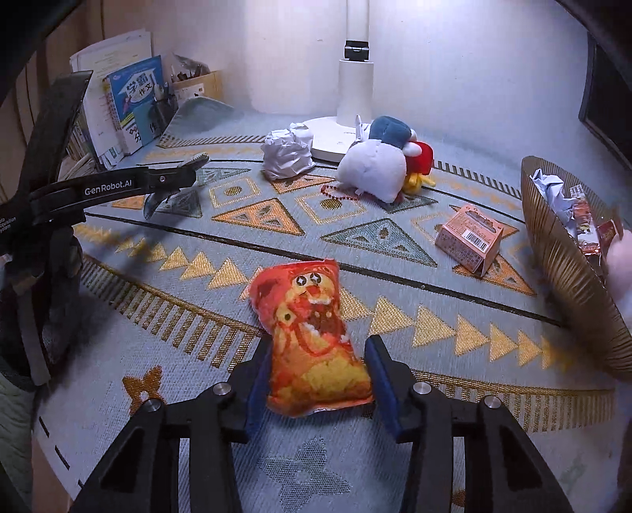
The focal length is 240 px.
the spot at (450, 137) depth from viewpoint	311 mm
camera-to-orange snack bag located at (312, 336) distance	104 mm
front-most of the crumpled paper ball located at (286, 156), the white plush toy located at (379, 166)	The white plush toy
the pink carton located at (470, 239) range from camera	151 mm
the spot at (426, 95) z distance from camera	273 mm
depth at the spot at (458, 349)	123 mm
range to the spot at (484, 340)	125 mm
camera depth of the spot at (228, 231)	185 mm
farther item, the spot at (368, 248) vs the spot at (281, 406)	The spot at (368, 248)
